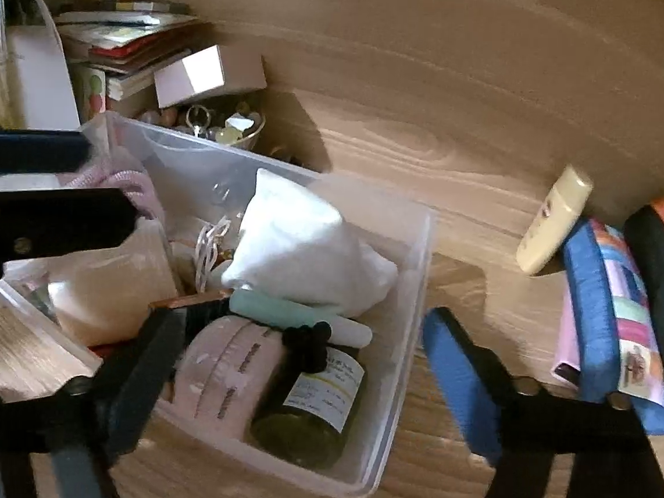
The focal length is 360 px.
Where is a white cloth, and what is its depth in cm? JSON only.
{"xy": [297, 251], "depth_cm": 18.3}
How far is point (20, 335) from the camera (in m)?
0.177
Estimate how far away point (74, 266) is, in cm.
15.3
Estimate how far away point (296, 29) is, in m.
0.277
